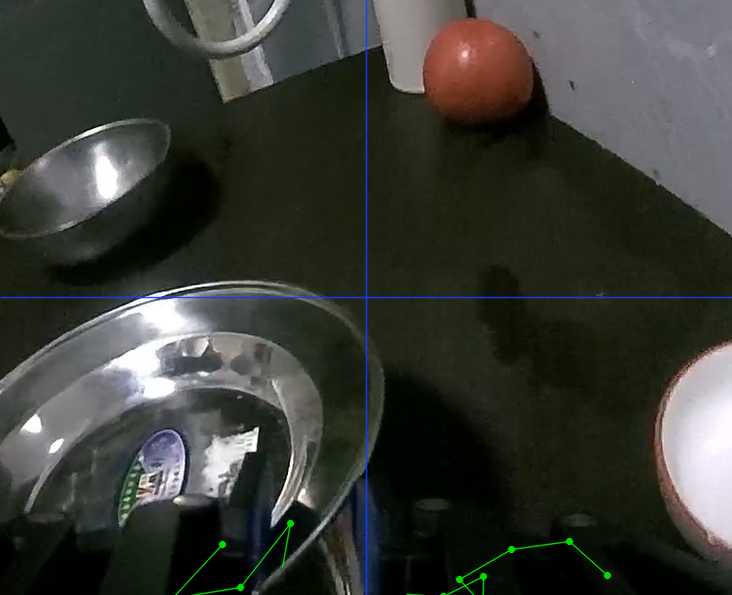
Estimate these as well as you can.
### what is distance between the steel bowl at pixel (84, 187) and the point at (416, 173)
0.219 metres.

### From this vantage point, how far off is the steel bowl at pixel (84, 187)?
0.420 metres.

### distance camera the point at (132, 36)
1.011 metres.

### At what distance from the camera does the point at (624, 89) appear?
0.340 metres.

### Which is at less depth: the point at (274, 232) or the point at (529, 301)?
The point at (529, 301).

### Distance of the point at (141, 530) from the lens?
0.085 metres.

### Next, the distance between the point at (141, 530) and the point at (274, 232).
0.306 metres.

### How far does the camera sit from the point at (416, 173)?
0.396 metres.

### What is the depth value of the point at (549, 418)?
0.250 metres.

